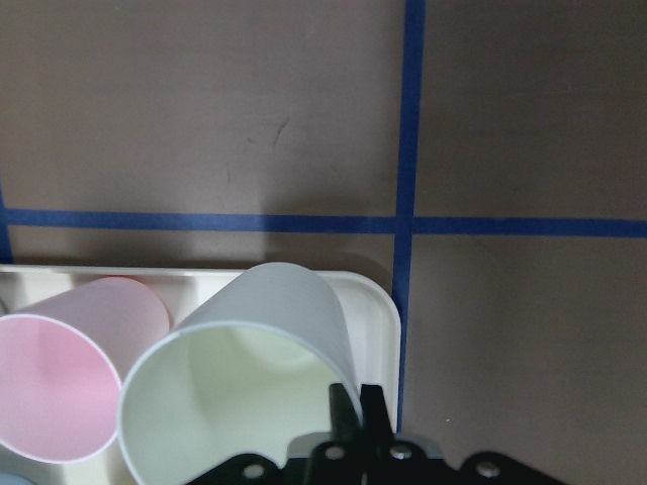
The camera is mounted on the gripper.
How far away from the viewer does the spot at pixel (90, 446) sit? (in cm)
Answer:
roughly 22.3cm
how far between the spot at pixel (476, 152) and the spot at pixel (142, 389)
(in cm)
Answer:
roughly 19.9cm
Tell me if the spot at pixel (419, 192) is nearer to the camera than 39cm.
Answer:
yes
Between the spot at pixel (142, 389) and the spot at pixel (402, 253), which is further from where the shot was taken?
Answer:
the spot at pixel (402, 253)
